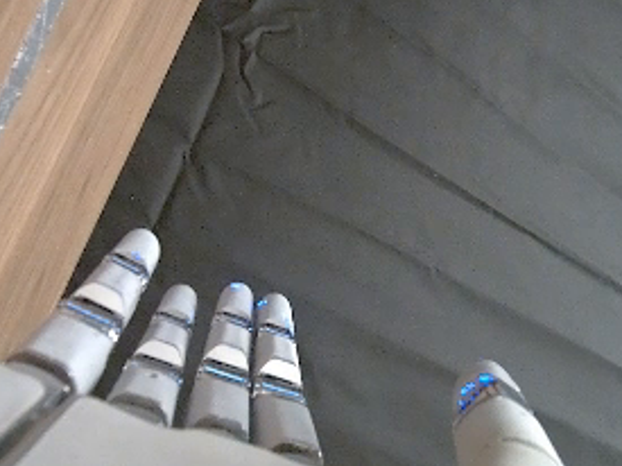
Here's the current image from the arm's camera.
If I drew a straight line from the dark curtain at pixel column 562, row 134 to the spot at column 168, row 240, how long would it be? 45.3 centimeters
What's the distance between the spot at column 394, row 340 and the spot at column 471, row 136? 22.4 centimeters
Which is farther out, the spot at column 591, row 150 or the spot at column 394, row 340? the spot at column 591, row 150
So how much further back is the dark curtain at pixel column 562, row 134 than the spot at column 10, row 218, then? 32.2 centimeters
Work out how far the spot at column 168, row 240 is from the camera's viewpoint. 49.1 centimeters
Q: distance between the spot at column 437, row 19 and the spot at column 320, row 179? 21.0 centimeters
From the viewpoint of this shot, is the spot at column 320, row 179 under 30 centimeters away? no
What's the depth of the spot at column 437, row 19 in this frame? 58.5 centimeters
